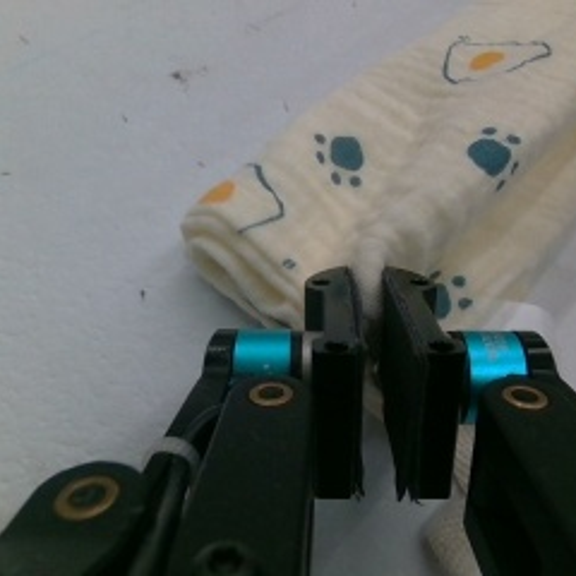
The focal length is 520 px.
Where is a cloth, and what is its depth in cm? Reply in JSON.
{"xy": [433, 176], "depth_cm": 11.5}
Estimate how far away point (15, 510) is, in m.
0.102
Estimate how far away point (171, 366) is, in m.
0.121
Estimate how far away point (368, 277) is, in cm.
10.2
